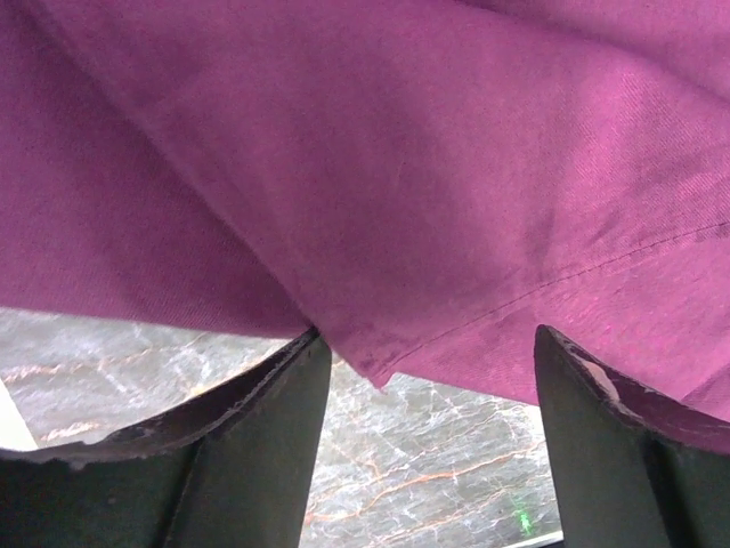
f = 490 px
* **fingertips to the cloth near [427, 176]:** 5 centimetres
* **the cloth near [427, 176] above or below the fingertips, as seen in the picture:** above
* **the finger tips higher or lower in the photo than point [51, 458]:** higher
